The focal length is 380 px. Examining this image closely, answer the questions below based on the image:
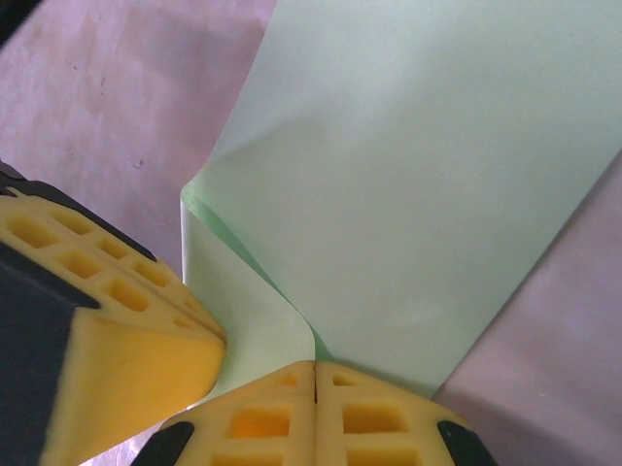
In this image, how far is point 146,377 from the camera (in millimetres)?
81

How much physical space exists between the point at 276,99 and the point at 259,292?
2.27 inches

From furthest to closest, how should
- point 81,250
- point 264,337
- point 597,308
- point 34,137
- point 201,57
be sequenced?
point 34,137
point 201,57
point 264,337
point 81,250
point 597,308

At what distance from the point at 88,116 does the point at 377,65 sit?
15.7cm

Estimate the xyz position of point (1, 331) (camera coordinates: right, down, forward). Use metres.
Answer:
(-0.055, 0.017, 0.067)

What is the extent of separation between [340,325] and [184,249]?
0.218ft

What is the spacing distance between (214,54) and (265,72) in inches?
1.12

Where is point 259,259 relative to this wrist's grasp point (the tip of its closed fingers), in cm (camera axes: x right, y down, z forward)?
(-1.6, -2.9, 2.0)

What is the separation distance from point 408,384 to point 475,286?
0.026m

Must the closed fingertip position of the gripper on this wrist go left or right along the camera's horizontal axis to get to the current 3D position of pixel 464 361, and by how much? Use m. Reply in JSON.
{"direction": "right", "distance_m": 0.031}

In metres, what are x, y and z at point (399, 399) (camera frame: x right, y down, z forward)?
(0.016, 0.030, 0.071)

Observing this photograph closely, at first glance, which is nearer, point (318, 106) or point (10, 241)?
point (10, 241)

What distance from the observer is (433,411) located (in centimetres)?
6.6

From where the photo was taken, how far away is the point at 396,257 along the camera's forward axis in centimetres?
8.8

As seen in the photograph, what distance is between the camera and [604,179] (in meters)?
0.067

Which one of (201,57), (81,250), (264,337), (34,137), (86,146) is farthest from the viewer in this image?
(34,137)

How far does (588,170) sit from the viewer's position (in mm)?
68

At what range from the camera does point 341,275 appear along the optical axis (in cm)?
9.6

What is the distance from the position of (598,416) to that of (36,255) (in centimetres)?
10.8

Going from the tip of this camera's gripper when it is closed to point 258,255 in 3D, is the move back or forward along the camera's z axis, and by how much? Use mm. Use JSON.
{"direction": "forward", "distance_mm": 20}

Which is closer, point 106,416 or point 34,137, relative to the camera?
point 106,416

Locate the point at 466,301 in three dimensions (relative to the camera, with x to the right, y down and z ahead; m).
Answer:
(0.032, 0.013, 0.079)

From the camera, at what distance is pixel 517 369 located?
0.237 ft

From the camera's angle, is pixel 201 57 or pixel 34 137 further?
pixel 34 137

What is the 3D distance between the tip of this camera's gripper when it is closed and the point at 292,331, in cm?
1.5

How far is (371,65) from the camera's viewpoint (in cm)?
9.6

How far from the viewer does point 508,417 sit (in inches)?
2.85
